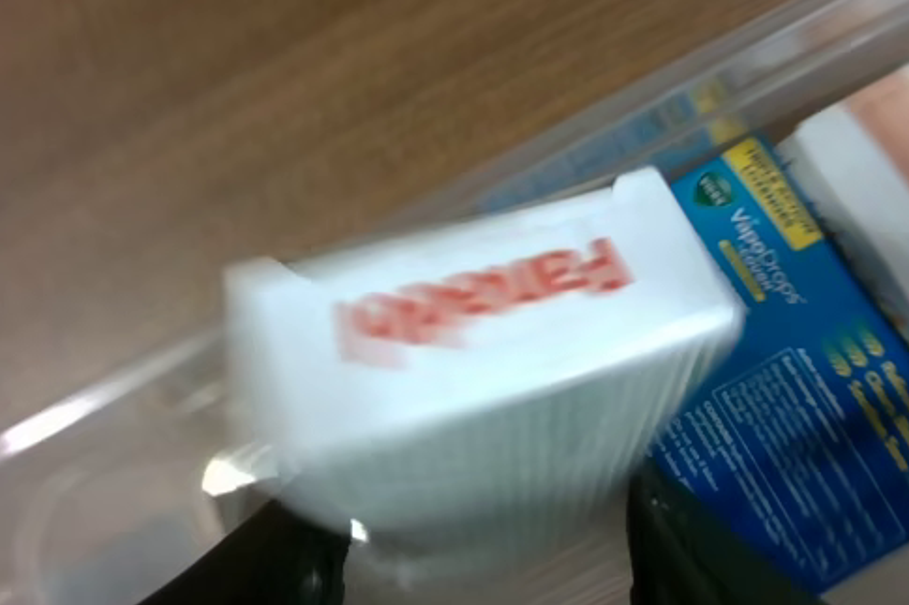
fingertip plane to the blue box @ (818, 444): 5 cm
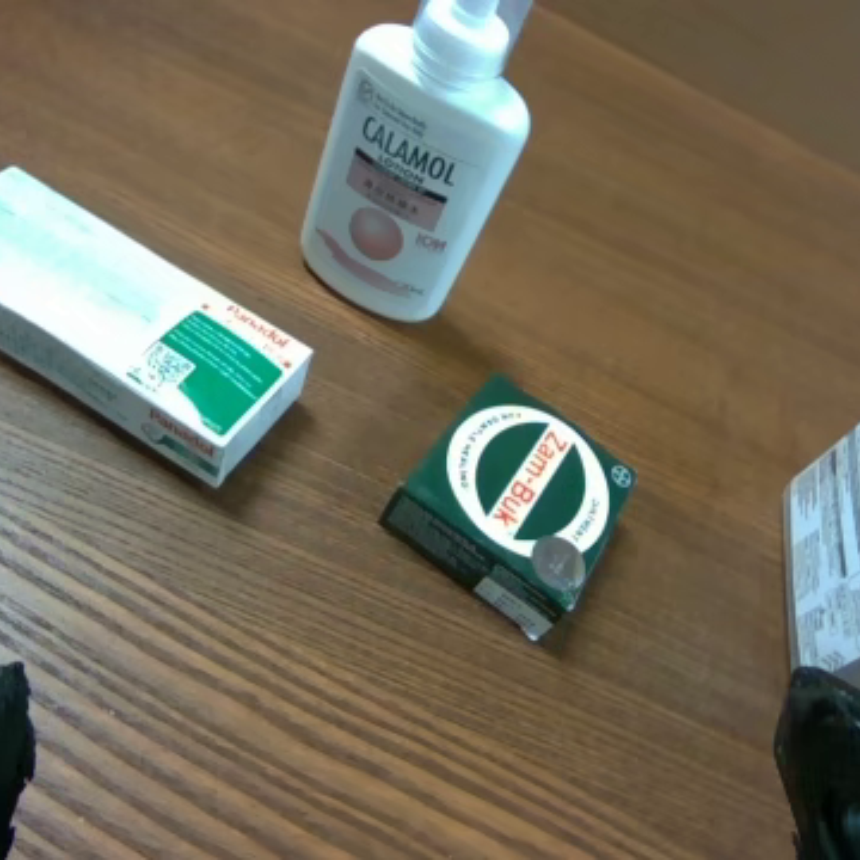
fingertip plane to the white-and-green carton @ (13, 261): 16 cm
